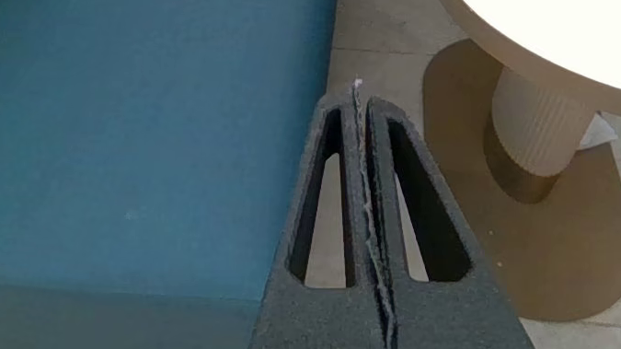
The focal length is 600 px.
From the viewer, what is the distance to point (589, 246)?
1086mm

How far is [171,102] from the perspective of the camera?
2.223 ft

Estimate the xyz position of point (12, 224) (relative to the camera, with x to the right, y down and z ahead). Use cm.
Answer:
(-29.0, 4.8, 57.3)

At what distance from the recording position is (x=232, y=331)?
59.1cm

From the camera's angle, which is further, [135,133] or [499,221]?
[499,221]

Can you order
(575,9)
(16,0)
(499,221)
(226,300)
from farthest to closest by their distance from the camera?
(499,221), (16,0), (226,300), (575,9)

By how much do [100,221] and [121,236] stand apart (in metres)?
0.029

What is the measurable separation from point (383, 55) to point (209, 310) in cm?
95.5

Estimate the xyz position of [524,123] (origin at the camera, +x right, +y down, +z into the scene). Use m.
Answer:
(0.369, -0.088, 1.029)

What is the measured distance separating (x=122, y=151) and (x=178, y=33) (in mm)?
196

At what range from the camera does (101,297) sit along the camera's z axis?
54.7 cm

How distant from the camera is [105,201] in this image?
0.593 m

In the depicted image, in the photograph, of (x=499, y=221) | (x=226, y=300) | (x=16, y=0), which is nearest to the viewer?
(x=226, y=300)

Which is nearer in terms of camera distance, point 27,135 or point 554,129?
point 27,135

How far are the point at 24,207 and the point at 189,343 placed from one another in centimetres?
21.8

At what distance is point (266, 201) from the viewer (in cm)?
60.5

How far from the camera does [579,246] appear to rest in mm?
1085

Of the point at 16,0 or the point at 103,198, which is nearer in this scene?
the point at 103,198

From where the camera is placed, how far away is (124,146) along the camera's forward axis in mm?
637

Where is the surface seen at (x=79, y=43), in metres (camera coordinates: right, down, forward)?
(-0.294, -0.166, 0.738)

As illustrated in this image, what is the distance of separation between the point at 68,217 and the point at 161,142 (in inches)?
4.88

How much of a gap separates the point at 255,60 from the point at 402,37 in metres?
0.779

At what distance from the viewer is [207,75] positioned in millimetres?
703
